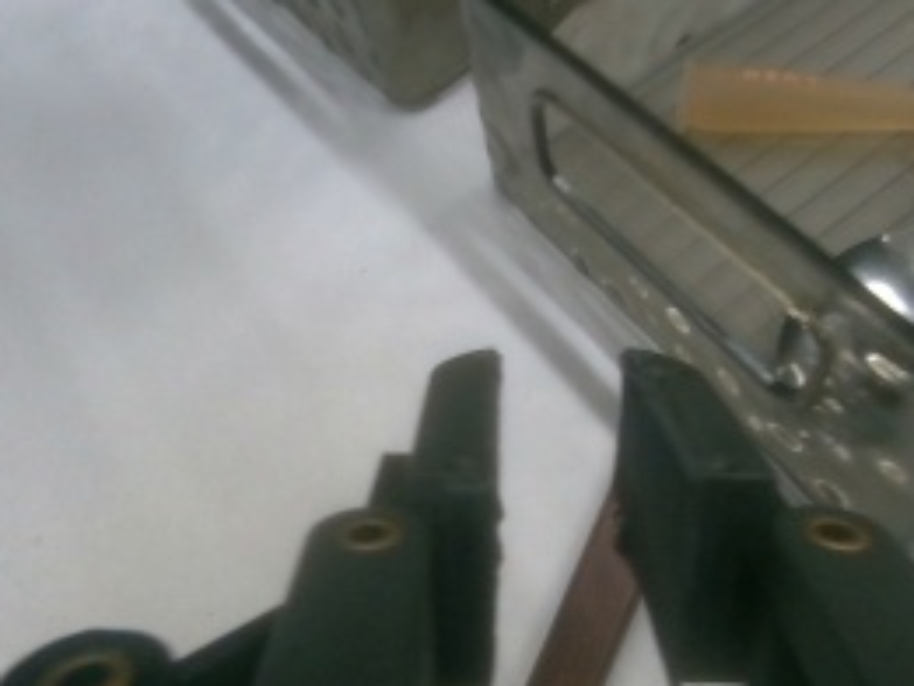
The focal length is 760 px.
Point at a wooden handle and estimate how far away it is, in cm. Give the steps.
Pixel: (583, 638)
Edges: (549, 638), (610, 664)
Apparent span = sqrt((610 - 549)**2 + (664 - 638)**2) = 66 px
Real span ~ 1.3 cm
Distance from the camera = focal length * real span / apparent span = 760 * 1.3 / 66 = 15.0 cm
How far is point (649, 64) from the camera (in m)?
0.24
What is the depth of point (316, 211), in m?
0.23
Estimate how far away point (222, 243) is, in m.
0.23
